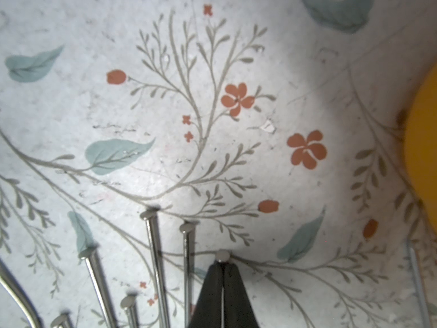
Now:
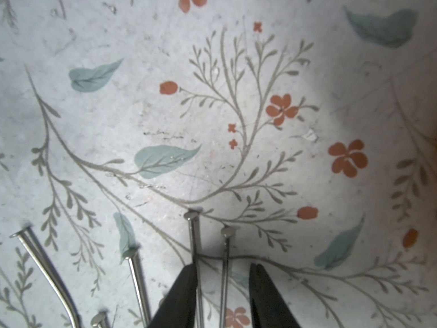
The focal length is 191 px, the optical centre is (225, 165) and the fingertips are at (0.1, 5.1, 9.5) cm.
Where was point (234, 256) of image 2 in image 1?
[196, 252]
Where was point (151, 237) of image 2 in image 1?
[110, 235]
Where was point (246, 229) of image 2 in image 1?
[207, 224]
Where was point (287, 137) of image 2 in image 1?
[245, 128]
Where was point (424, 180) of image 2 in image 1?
[382, 171]
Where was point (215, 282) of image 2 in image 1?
[178, 279]
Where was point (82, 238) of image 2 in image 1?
[36, 239]
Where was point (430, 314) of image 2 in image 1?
[390, 301]
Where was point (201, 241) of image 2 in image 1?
[161, 238]
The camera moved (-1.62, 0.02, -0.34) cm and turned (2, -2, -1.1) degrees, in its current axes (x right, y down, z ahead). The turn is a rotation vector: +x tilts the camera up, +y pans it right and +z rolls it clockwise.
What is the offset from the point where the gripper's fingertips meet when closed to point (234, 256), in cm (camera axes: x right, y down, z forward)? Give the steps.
In image 1: (196, 252)
Lens distortion: small
With the camera's turn undone = (196, 252) rotated by (-2, 2, 1.1) degrees = (201, 259)
Parallax in x = 201 - 234 = -33 px
Pixels from centre = 201 - 225 = -24 px
Depth = (focal length * move right - pixels from centre * move ahead) / parallax = (191 * (-1.62) - (-24) * (-0.34)) / (-33) = (-309.42 - 8.16) / (-33) = -317.58 / (-33) = 9.6 cm
Right of the camera: about 0.4 cm
Down from the camera: about 4.3 cm
Offset = (right, down, depth) - fingertips = (0.4, 4.3, 9.6) - (0.1, 5.1, 9.5) = (0.3, -0.8, 0.1) cm
Would closing now pinch that exact spot? yes
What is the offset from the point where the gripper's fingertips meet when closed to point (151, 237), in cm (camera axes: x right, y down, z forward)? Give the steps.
In image 1: (110, 235)
Lens distortion: small
With the camera's turn undone = (110, 235) rotated by (-2, 2, 1.1) degrees = (116, 239)
Parallax in x = 116 - 151 = -35 px
Pixels from centre = 116 - 225 = -109 px
Depth = (focal length * move right - pixels from centre * move ahead) / parallax = (191 * (-1.62) - (-109) * (-0.34)) / (-35) = (-309.42 - 37.06) / (-35) = -346.48 / (-35) = 9.9 cm
Right of the camera: about -3.8 cm
Down from the camera: about 3.5 cm
Offset = (right, down, depth) - fingertips = (-3.8, 3.5, 9.9) - (0.1, 5.1, 9.5) = (-3.9, -1.6, 0.4) cm
Would closing now pinch that exact spot? maybe
